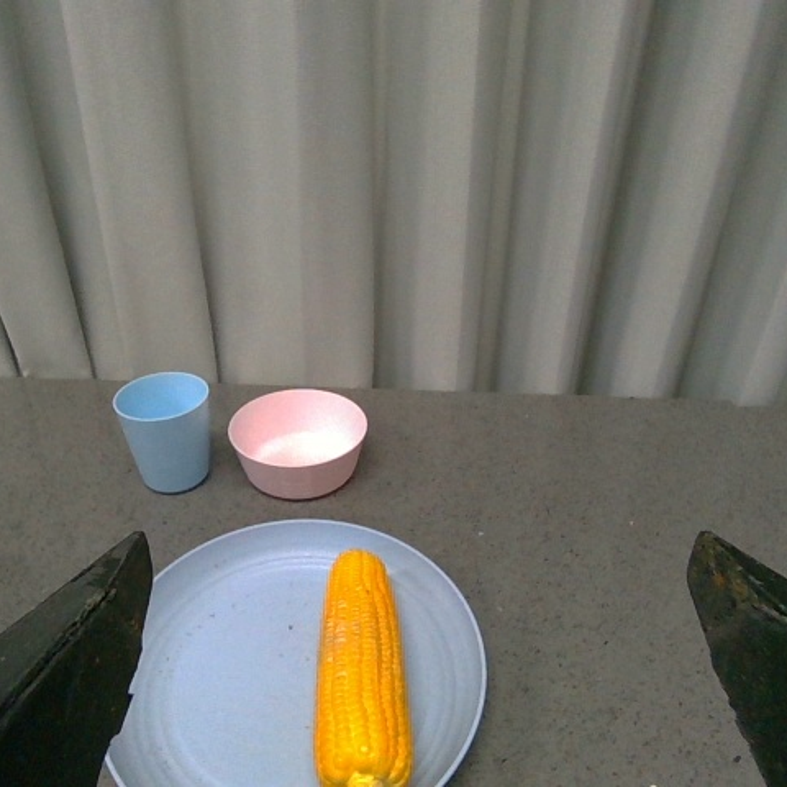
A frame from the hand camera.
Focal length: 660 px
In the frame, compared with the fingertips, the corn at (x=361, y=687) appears lower.
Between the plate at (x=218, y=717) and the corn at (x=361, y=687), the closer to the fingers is the corn.
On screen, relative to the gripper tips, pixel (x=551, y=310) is higher.
